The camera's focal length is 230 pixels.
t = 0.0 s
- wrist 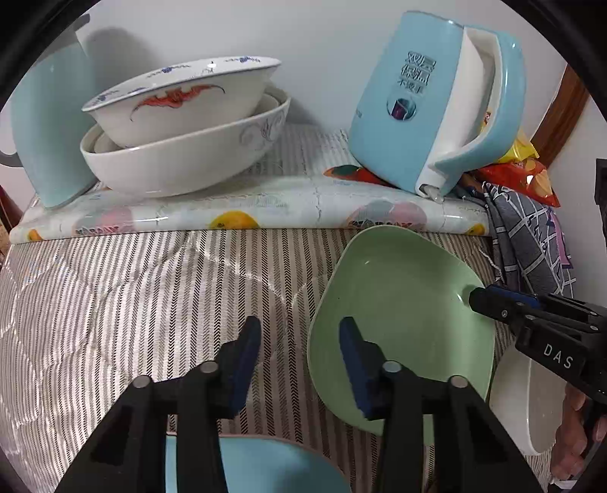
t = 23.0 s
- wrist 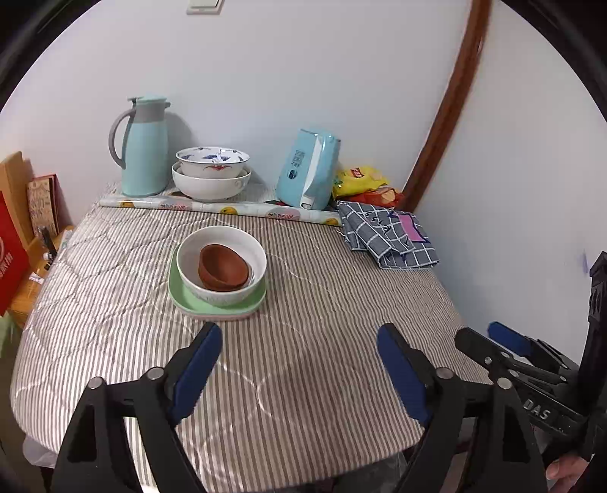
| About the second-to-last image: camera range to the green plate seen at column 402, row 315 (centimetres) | 16.0 |
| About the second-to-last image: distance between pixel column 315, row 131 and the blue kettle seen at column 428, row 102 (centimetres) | 16.3 |
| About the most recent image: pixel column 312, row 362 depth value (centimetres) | 29.9 |
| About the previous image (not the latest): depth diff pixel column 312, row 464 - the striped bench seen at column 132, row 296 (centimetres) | -5.7 |
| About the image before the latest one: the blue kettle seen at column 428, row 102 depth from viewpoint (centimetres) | 14.1 |
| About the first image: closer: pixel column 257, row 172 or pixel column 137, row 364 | pixel column 137, row 364 |
